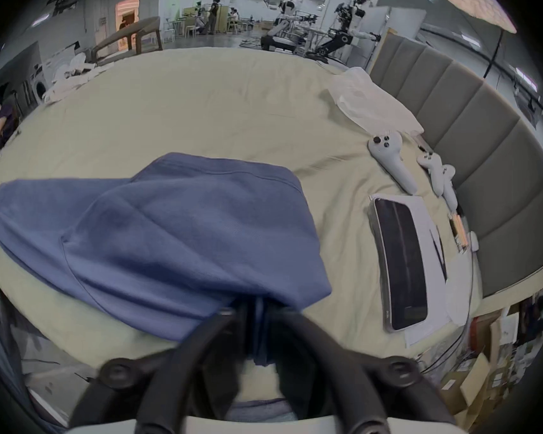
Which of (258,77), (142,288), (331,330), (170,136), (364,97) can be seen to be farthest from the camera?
(258,77)

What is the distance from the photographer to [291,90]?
14.17 inches

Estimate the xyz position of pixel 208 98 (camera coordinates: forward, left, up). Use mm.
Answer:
(279, 116, 225)

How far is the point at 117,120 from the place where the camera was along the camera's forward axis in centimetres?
21.3

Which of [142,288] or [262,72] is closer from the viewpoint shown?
[142,288]

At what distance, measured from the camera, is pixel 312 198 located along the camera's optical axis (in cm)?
20.4

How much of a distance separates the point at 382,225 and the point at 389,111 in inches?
13.26

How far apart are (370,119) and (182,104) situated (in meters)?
0.376

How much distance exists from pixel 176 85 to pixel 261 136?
27.1 centimetres

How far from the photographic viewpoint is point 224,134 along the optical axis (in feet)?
0.753

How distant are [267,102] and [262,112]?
1.78 inches

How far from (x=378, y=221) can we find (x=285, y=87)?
1.212ft

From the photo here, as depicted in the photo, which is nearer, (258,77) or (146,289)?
(146,289)

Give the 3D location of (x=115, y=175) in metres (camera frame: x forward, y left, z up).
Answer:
(0.164, 0.190, 0.052)

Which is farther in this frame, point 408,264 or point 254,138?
point 254,138

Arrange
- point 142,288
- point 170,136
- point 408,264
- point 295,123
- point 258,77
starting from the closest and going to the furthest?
point 142,288 → point 408,264 → point 170,136 → point 295,123 → point 258,77

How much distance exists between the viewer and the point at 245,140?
9.09 inches

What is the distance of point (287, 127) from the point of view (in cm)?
26.7

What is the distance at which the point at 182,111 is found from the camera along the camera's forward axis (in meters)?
0.244

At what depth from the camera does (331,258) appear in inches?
6.76

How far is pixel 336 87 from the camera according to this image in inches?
13.92

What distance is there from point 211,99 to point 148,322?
347mm

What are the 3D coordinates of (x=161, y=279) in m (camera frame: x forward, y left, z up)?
(0.122, 0.088, -0.050)
